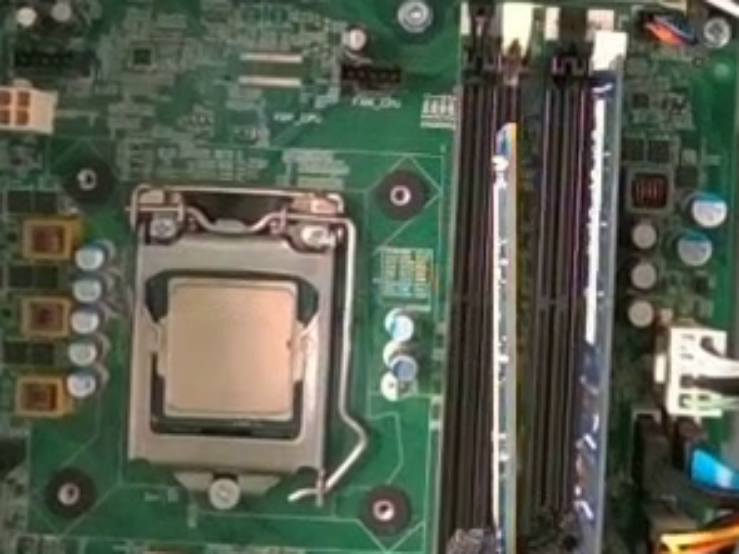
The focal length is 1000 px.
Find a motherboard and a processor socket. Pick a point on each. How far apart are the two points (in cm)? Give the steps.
Motherboard: pixel (118, 256), depth ≈ 23.5 cm
Processor socket: pixel (241, 302), depth ≈ 23.2 cm
Offset in the image plane ≈ 3.2 cm
Depth offset = 23.5 - 23.2 = 0.3 cm
Distance = √(offset in the image plane² + depth offset²) = √(3.2² + 0.3²) = 3.2 cm
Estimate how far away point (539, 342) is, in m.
0.229
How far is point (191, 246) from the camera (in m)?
0.234
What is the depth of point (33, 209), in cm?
23.7
